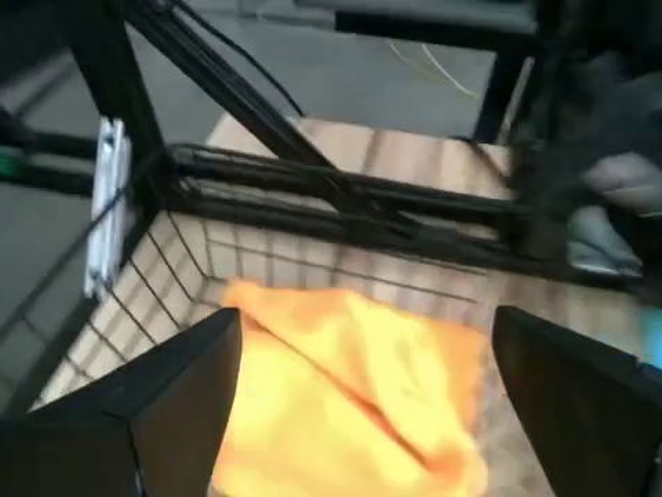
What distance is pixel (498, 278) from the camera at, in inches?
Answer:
15.7 in
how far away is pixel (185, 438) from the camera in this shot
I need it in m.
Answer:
0.075 m
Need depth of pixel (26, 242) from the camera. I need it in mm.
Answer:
425 mm
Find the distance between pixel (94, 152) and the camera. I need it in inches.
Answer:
18.7 in
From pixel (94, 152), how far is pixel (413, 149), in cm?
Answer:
34.7 cm
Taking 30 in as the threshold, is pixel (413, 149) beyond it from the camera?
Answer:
No
